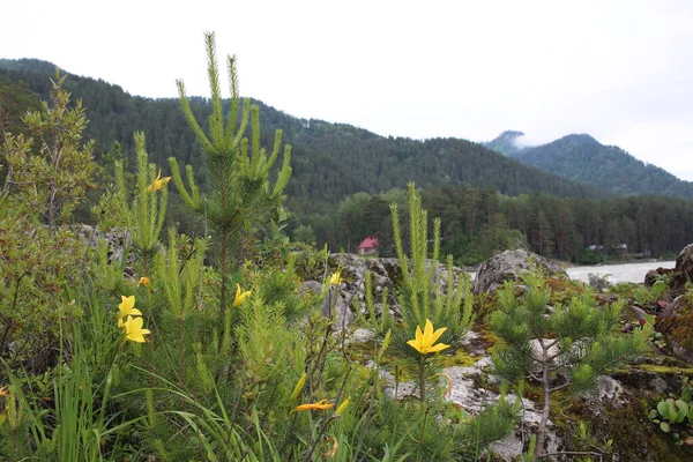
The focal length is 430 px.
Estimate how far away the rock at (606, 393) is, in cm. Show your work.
Endpoints: (585, 397), (626, 397)
Actual size ~ 29.4 cm
Size in the image = 626 - 585 = 41 px
Distance = focal length * actual size / size in the image = 430 * 29.4 / 41 = 308.3 cm
